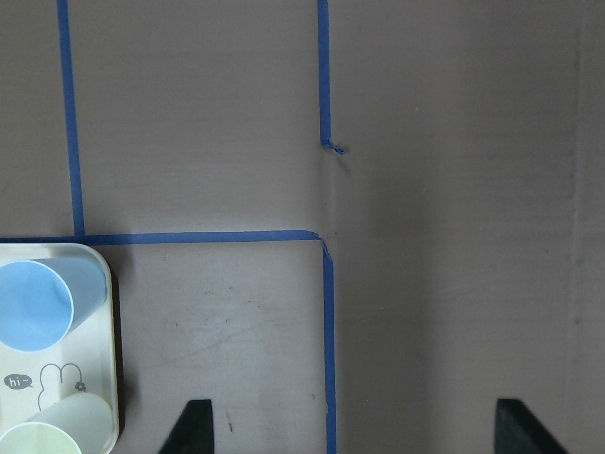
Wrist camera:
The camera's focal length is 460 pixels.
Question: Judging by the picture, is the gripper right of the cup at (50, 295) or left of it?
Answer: right

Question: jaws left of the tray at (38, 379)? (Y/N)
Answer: N

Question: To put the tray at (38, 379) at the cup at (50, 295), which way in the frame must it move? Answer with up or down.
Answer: up

